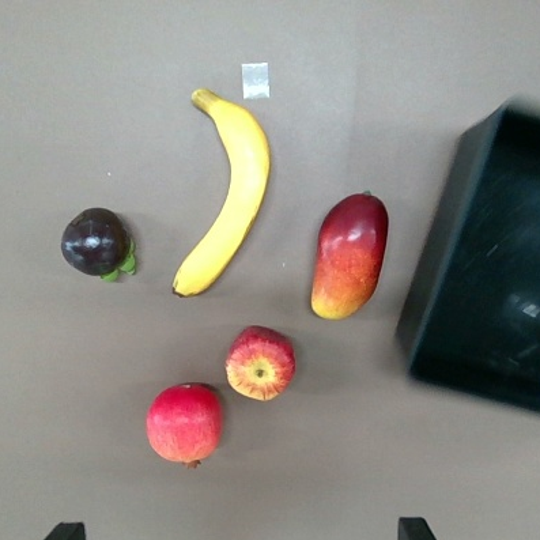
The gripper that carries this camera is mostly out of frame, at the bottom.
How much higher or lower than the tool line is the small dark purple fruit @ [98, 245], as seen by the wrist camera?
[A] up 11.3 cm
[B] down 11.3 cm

[A] up 11.3 cm

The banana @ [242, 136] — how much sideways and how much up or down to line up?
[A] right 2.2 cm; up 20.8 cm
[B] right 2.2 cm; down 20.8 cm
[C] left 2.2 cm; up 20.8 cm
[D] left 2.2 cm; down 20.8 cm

[C] left 2.2 cm; up 20.8 cm

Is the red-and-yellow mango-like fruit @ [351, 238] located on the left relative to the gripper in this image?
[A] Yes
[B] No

[B] No

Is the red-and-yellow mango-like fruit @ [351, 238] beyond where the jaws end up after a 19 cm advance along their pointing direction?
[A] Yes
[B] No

[A] Yes

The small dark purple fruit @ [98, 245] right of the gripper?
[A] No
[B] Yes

[A] No

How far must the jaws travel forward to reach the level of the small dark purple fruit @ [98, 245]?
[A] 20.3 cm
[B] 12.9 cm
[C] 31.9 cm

[C] 31.9 cm

